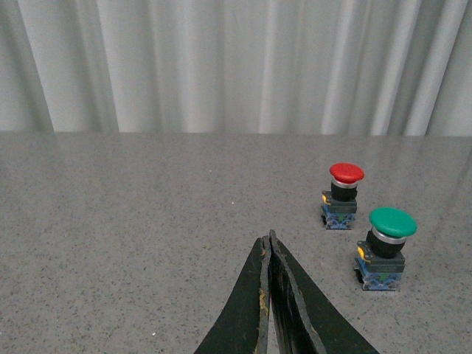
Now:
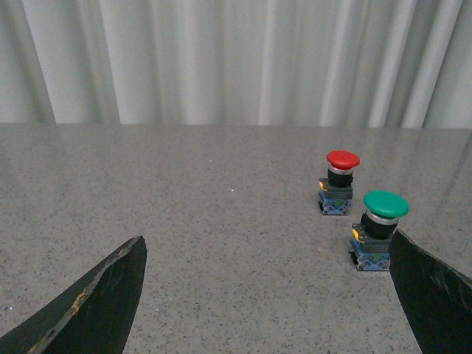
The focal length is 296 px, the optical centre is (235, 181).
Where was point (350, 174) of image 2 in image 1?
[354, 188]
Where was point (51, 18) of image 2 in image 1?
[49, 26]
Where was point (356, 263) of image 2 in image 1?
[362, 282]
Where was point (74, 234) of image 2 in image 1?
[69, 251]
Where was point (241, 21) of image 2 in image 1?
[241, 29]
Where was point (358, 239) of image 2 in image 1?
[364, 258]
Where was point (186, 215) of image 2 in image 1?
[185, 230]
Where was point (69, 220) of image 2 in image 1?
[64, 235]
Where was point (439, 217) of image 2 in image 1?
[446, 231]
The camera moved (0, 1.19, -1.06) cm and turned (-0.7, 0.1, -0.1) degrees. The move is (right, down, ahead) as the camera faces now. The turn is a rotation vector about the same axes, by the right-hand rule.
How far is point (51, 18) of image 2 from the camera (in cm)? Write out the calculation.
Match in image 1: (49, 26)
Lens distortion: small
With the camera's turn undone = (49, 26) rotated by (0.7, -0.1, 0.1) degrees = (47, 21)
Parallax in x = 47 - 51 = -4 px, too small to triangulate
Depth ≈ 57.4 cm
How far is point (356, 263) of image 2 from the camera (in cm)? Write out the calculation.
Match in image 1: (362, 282)
Lens distortion: small
With the camera's turn undone = (362, 282) rotated by (0.7, -0.1, 0.1) degrees = (361, 278)
Parallax in y = 278 - 263 = 15 px
Pixels from centre = 278 - 181 = 97 px
Depth = (focal length × move down - pixels from centre × move ahead) / parallax = (296 × 1.19 - 97 × (-1.06)) / 15 = (352.24 - (-102.82)) / 15 = 455.06 / 15 = 30.3 cm
